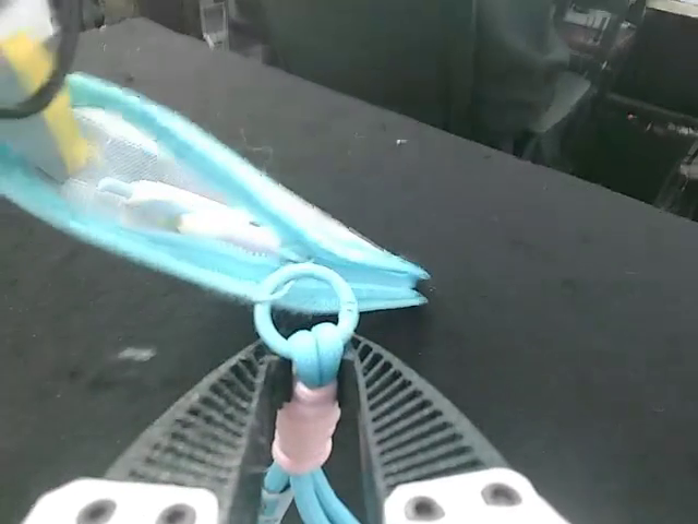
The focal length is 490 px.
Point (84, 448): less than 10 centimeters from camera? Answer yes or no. No
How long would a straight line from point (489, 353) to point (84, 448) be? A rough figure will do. 21 centimeters
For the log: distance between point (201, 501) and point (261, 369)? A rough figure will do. 4 centimeters
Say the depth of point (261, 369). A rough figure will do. 11 centimeters
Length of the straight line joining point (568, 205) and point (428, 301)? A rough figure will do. 16 centimeters
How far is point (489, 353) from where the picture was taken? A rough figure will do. 28 centimeters
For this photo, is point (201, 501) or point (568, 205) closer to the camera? Point (201, 501)
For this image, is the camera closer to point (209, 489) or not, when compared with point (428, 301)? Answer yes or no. Yes
